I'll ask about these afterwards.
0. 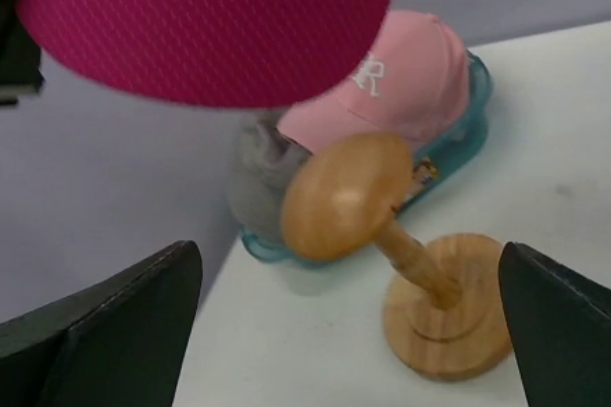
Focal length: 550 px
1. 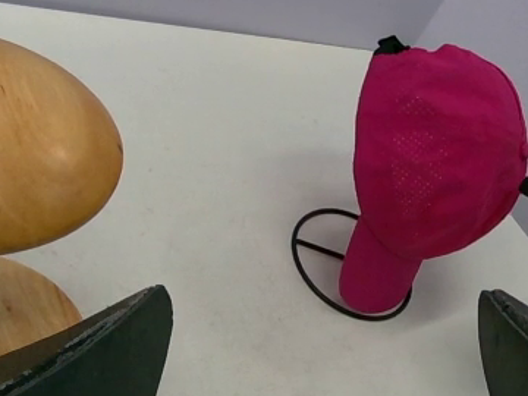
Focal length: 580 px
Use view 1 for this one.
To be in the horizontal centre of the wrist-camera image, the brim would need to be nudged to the left.
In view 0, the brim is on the left.
